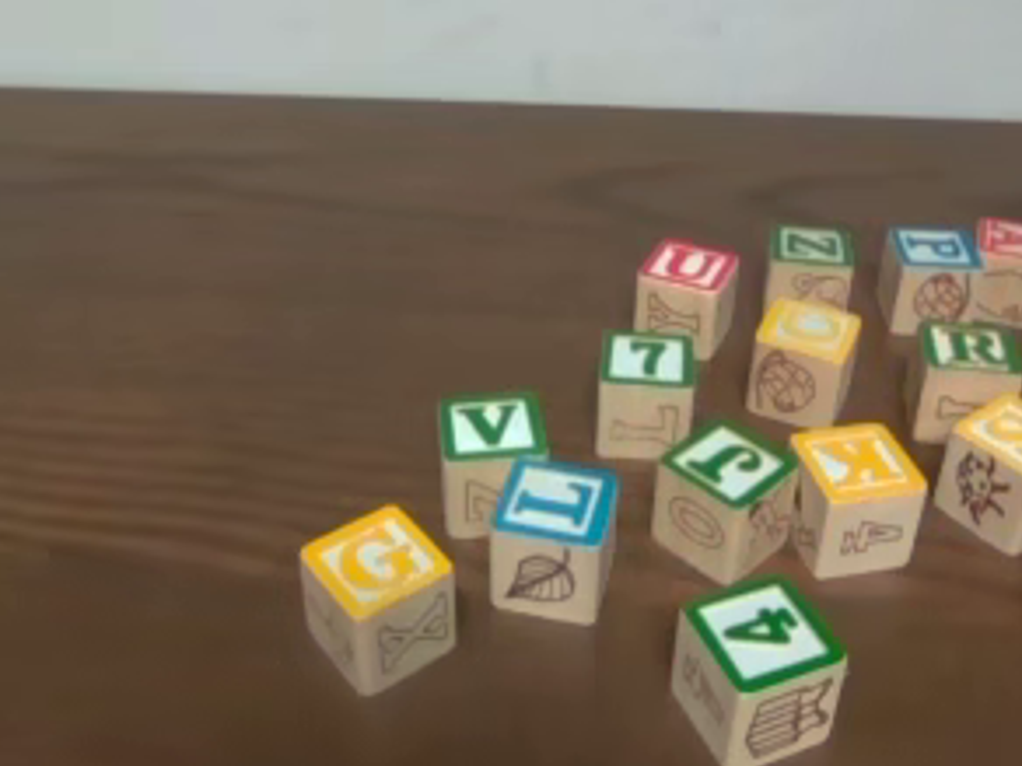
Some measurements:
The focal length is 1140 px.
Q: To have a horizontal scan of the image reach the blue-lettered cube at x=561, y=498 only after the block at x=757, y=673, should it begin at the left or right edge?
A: right
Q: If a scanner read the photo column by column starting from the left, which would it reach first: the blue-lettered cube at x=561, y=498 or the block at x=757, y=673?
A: the blue-lettered cube
